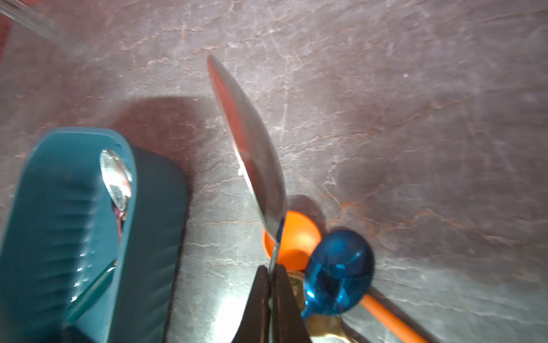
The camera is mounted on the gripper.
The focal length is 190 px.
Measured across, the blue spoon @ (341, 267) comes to two inches.
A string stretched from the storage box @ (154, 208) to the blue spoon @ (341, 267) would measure six inches.
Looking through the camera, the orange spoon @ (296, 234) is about six inches away.
